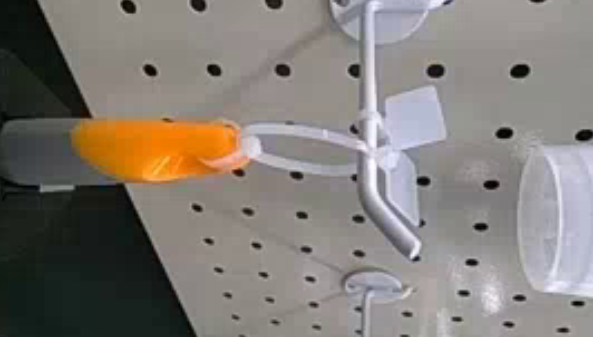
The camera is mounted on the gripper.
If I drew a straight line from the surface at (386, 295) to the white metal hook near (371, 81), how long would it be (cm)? It's about 18.3 centimetres.
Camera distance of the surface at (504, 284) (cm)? Roughly 26.5 centimetres.
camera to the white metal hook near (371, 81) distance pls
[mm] 129 millimetres or so.
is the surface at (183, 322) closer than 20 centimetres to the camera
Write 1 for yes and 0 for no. 0
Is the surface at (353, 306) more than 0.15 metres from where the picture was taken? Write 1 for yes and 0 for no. 1
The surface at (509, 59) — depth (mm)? It's about 174 millimetres away.
